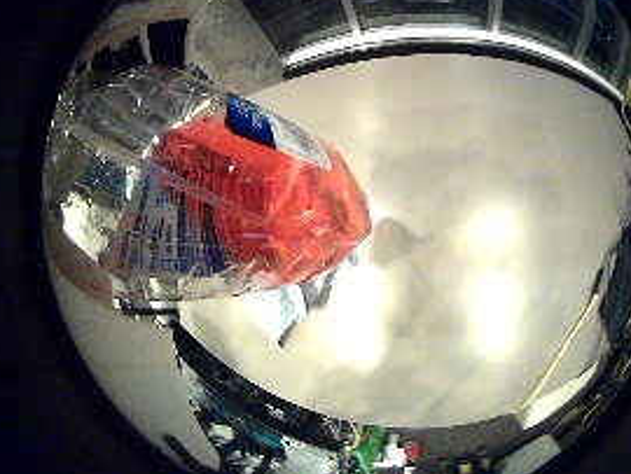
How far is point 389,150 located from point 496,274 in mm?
304

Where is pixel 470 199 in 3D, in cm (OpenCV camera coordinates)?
(25.8, -5.3, 21.5)

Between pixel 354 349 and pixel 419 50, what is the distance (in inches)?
74.39

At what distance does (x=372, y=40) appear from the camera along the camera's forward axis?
2.577ft

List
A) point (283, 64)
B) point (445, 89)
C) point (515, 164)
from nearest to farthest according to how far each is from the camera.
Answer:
1. point (515, 164)
2. point (445, 89)
3. point (283, 64)

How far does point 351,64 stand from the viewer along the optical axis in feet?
1.21

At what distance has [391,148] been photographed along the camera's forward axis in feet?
0.96

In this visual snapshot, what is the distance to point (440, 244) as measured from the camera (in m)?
0.24

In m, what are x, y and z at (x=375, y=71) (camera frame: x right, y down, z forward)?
(0.140, -0.457, 0.329)

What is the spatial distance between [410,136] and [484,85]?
0.28m

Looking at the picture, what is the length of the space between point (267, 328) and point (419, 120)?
21.66 inches

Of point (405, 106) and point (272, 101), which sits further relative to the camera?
point (272, 101)

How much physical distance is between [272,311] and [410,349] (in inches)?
10.58

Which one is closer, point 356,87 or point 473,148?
point 473,148

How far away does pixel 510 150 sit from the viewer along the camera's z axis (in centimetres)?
17.0

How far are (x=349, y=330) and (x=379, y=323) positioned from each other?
0.06 meters

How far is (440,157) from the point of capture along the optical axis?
245mm

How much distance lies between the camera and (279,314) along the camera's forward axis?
13.83 inches

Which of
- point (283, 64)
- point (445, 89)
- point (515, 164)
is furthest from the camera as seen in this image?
point (283, 64)

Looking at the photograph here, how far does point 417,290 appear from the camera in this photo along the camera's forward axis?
9.88 inches

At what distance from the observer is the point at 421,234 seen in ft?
0.84

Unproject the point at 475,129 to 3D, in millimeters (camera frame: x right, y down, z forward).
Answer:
(311, -206, 207)

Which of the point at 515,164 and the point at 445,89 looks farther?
the point at 445,89
